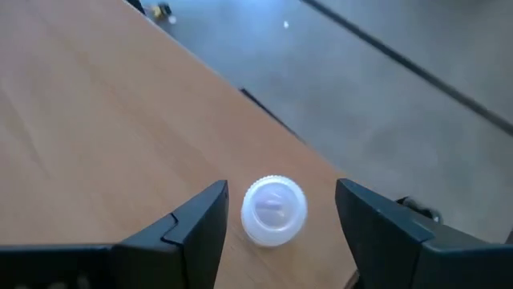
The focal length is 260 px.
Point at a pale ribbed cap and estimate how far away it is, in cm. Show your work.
Position in the image: (273, 210)
Edges: (274, 175), (274, 246)
Size in the image = 246 − 175 = 71 px
Real size ≈ 3.5 cm
Depth = focal length × real size ÷ size in the image = 260 × 3.5 ÷ 71 = 12.8 cm
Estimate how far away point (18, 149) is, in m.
0.19
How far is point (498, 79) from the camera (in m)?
1.54
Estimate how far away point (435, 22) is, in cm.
170.3
